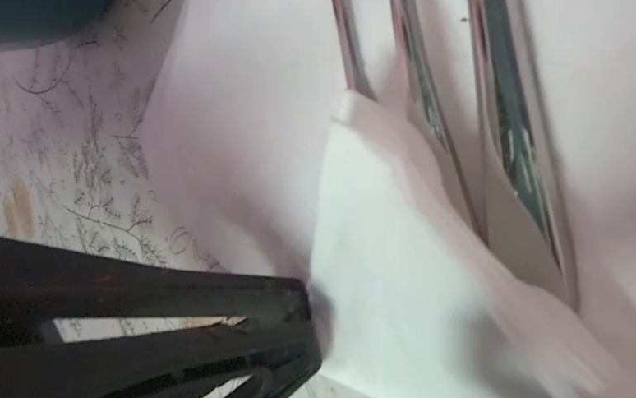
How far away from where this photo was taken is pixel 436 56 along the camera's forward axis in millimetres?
109

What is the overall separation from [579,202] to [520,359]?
3.0cm

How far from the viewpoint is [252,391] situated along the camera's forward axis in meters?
0.152

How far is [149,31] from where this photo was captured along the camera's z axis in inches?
8.75

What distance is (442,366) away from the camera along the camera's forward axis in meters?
0.121

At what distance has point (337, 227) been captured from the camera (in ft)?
0.437

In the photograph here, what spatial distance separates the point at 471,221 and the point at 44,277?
10.1cm

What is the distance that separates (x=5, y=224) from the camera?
1.520 ft

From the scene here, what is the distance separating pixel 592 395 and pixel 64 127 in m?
0.294

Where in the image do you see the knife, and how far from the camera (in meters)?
[494, 36], 0.095 meters

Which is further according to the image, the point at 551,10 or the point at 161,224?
the point at 161,224

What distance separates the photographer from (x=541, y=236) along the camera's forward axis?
0.316 ft

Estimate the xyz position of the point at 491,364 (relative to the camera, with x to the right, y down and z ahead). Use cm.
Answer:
(3.4, 3.1, 10.8)

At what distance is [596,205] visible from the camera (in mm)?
88

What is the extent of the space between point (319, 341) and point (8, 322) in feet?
0.224

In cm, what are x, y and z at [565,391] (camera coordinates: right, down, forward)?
(4.1, 3.1, 8.9)
